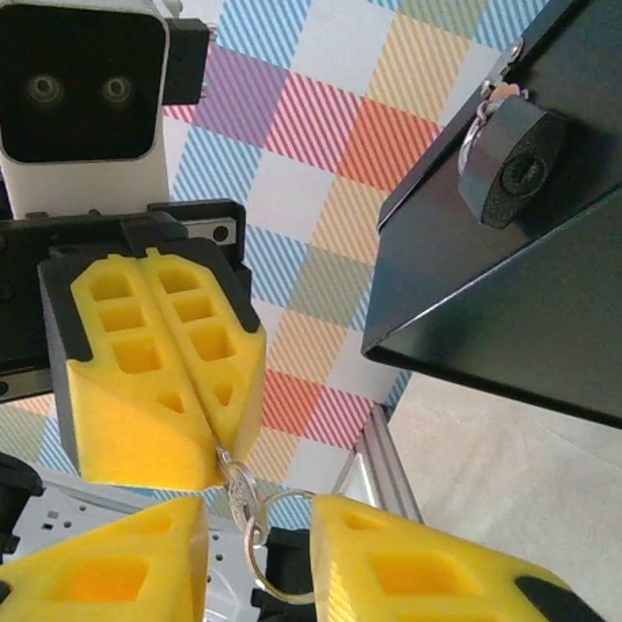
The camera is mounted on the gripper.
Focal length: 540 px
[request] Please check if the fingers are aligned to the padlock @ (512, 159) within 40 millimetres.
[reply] Nope
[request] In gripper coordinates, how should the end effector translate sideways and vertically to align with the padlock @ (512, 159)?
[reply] 68 millimetres right; 49 millimetres up
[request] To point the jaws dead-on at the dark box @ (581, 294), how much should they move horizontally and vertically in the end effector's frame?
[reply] 98 millimetres right; 9 millimetres up
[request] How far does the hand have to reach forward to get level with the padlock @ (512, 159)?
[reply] Approx. 78 millimetres
